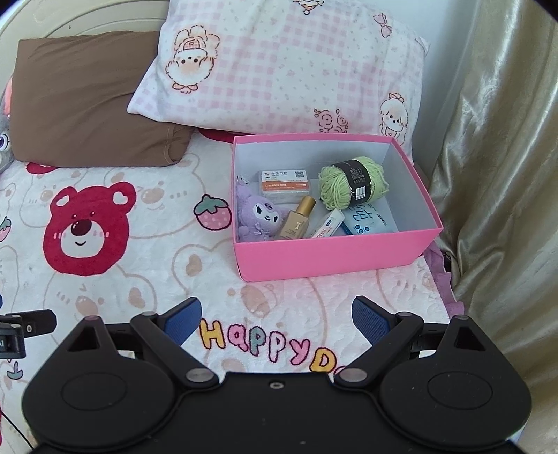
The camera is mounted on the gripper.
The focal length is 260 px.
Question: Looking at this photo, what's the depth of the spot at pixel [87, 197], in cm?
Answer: ~44 centimeters

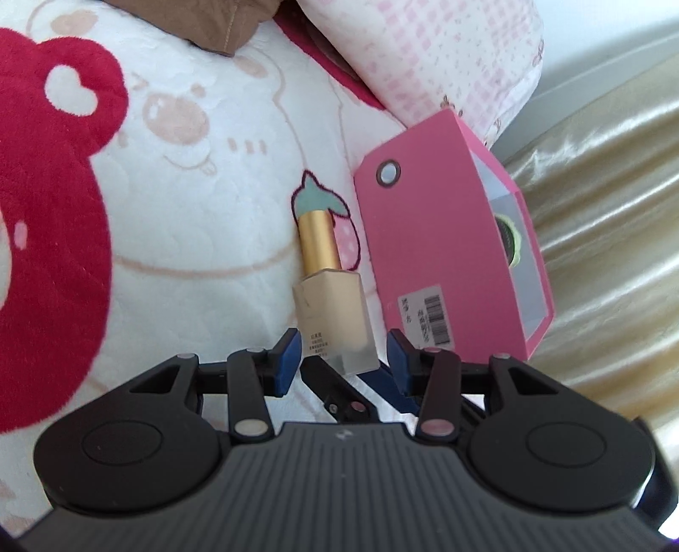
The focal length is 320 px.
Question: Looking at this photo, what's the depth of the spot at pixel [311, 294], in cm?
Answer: ~18 centimeters

